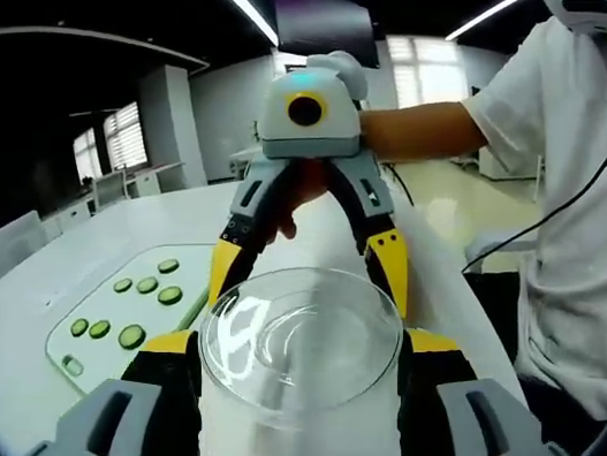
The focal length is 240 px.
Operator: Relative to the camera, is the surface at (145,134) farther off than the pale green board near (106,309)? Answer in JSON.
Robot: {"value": true}
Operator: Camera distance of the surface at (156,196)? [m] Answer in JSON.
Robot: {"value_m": 0.891}
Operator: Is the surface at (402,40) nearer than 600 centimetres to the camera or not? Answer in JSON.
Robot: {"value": true}
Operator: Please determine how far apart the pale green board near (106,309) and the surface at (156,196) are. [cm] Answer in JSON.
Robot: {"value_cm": 81.0}
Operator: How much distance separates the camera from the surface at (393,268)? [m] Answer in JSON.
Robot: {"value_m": 0.136}
